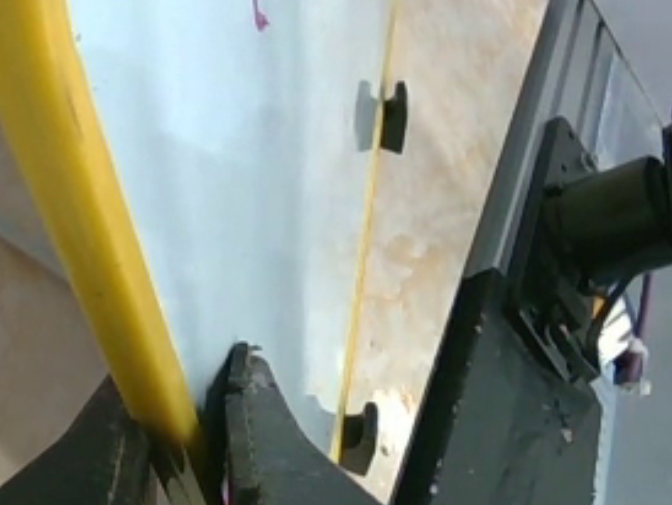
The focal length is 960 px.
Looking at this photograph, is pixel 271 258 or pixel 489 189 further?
pixel 489 189

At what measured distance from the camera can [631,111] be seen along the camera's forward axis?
821mm

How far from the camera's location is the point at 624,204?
54.6 cm

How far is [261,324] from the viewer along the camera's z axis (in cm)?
16.8

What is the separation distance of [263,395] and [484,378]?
1.149 feet

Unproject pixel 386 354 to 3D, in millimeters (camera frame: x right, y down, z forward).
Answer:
(20, 43, 409)

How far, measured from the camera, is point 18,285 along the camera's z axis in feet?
0.847

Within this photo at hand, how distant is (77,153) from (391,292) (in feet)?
1.180

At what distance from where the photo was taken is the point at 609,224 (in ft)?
1.803

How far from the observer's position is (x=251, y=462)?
100mm

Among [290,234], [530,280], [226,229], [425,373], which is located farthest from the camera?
[530,280]

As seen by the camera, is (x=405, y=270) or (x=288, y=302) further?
(x=405, y=270)

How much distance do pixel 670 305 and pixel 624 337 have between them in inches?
5.33

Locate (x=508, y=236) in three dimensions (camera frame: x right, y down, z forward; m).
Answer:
(0.091, -0.008, 0.535)

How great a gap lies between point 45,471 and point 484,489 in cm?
36.0

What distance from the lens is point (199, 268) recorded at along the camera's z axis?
12.1 cm

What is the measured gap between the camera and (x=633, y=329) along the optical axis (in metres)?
0.629

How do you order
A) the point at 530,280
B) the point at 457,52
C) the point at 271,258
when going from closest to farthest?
the point at 271,258, the point at 530,280, the point at 457,52

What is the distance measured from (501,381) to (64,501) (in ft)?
1.331

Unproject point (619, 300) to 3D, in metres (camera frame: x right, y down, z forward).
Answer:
(0.165, 0.028, 0.600)

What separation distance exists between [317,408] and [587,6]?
61.9 cm

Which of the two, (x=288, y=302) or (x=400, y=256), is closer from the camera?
(x=288, y=302)

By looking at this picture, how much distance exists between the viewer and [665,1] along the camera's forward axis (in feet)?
2.616
